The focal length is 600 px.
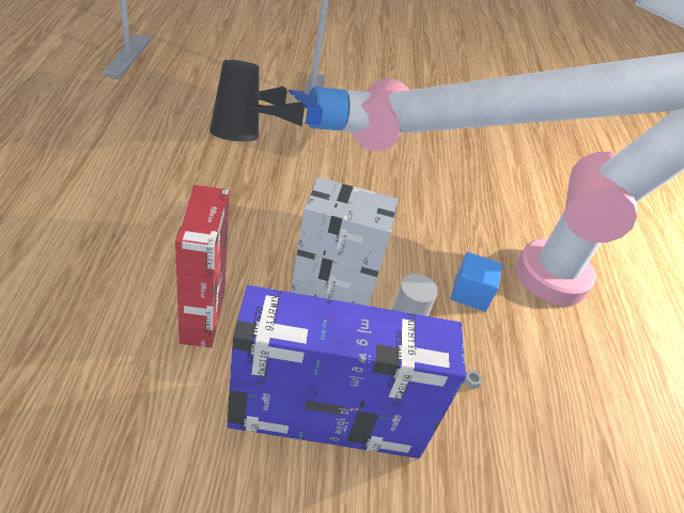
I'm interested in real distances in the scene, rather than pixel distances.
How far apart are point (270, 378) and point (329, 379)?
5.7 centimetres

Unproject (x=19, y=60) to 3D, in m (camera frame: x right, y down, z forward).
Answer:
(-0.581, -0.353, 1.080)

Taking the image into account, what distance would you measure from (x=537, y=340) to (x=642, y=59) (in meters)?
0.375

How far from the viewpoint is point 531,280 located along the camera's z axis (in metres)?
0.867

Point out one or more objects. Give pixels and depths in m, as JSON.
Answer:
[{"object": "block", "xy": [477, 281], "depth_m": 0.805}, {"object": "box", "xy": [342, 372], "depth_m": 0.561}, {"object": "cup", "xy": [235, 102], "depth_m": 0.862}]

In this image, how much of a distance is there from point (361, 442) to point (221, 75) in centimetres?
54.5

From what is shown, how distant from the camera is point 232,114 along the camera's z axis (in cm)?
86.8

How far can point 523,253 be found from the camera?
0.891 metres

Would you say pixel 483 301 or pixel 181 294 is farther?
pixel 483 301

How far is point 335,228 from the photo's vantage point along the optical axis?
70.2 centimetres

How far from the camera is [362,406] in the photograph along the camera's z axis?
0.600m

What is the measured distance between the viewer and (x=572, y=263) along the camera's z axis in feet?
2.754

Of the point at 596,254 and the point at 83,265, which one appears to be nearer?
the point at 83,265

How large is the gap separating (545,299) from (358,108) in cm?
40.2

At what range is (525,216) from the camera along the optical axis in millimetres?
1009

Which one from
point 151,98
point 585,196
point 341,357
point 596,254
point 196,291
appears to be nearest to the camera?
point 341,357

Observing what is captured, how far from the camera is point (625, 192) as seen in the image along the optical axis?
2.424 feet

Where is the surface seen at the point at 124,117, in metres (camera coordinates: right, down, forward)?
(-0.368, -0.236, 1.014)
